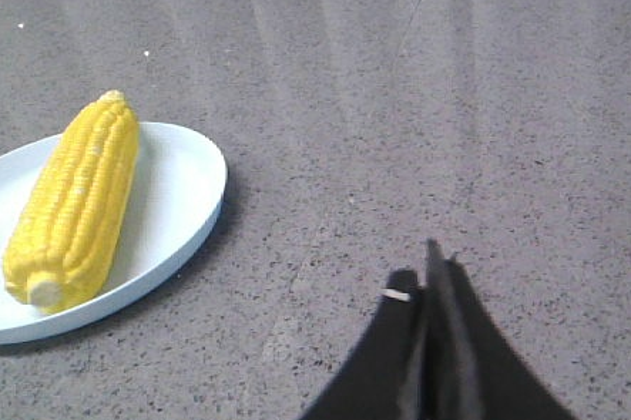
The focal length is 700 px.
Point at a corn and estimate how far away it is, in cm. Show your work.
Position in the image: (59, 255)
Opposite edges: (36, 182), (121, 219)
Size in the image = √((121 − 36)² + (219 − 182)²) = 93 px
True size ≈ 5.0 cm
Depth = focal length × true size ÷ size in the image = 700 × 5.0 ÷ 93 = 37.6 cm
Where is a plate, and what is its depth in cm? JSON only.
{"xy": [180, 180], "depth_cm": 44.6}
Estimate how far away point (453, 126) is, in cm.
48.0
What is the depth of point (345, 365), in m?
0.084
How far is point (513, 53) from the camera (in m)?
0.566
